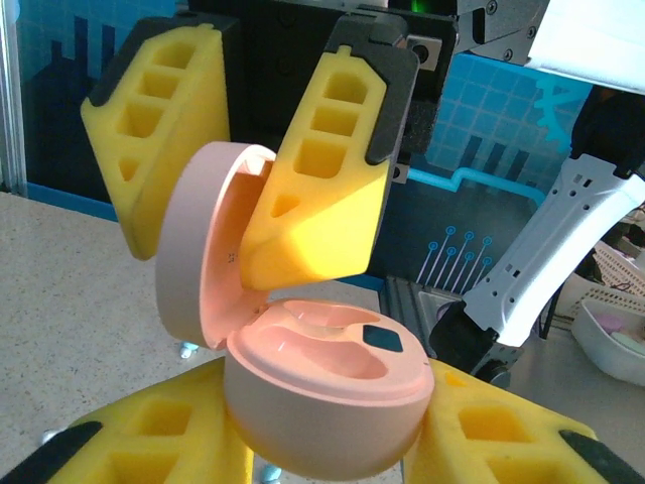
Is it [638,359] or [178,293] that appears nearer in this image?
[178,293]

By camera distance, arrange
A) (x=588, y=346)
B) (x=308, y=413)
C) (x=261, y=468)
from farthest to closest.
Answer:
(x=588, y=346) > (x=261, y=468) > (x=308, y=413)

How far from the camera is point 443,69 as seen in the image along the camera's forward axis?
0.130m

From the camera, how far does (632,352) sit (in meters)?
0.632

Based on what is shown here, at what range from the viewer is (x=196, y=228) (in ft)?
0.231

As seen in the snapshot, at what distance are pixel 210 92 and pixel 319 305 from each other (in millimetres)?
67

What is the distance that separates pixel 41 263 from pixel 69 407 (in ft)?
0.830

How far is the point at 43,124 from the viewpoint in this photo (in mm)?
681

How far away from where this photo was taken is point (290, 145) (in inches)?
3.50

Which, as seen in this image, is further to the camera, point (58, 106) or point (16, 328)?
point (58, 106)

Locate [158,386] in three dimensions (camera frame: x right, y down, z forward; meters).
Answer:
(-0.030, 0.027, 0.072)

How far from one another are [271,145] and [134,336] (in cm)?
40.6

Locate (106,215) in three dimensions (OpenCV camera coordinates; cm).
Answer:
(-39.4, -4.8, 71.0)

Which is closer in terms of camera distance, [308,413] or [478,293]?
[308,413]

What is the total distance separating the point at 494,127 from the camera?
2.102 feet

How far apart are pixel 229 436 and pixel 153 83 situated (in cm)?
8.8

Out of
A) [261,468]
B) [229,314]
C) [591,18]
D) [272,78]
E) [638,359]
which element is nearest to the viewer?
[229,314]

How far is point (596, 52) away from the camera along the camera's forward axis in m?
0.253

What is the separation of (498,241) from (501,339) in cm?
38.1

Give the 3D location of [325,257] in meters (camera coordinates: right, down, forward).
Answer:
(0.001, 0.004, 0.090)

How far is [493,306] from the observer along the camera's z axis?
0.396 meters

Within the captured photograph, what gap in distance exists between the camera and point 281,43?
126 mm

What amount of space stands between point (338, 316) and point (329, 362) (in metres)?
0.022
